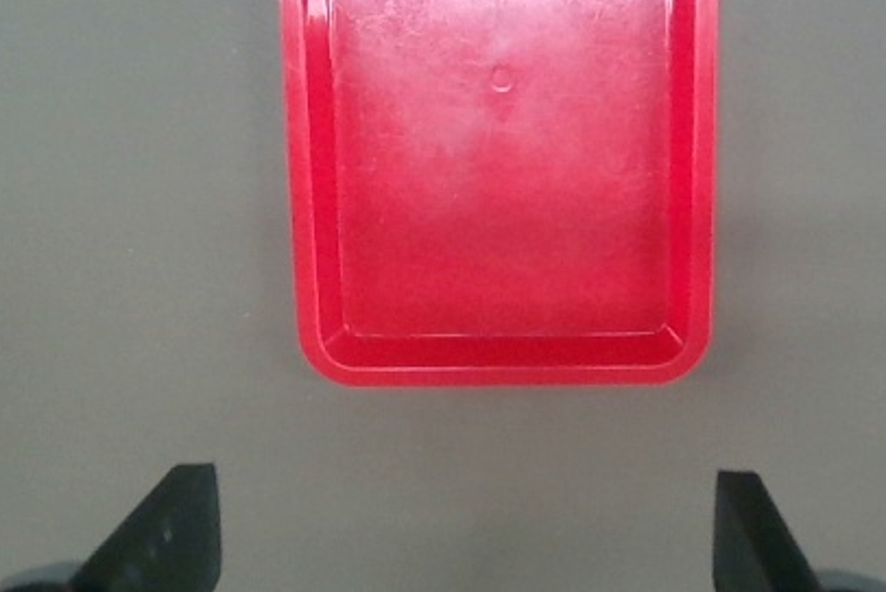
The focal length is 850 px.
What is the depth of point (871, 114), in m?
0.55
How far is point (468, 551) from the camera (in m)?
0.59
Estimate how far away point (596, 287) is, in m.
0.57
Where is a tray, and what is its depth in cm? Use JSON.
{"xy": [498, 9], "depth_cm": 53.9}
